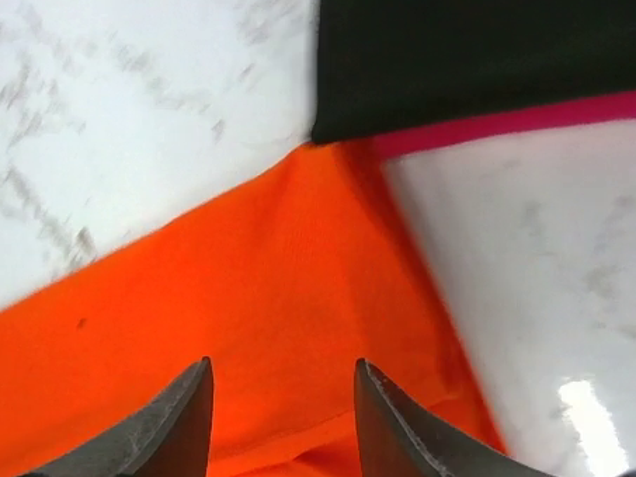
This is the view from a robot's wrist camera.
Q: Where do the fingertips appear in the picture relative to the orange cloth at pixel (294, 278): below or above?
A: Below
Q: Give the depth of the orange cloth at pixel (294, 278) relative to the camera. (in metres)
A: Around 0.238 m
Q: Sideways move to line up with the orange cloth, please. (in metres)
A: Right: 0.004 m
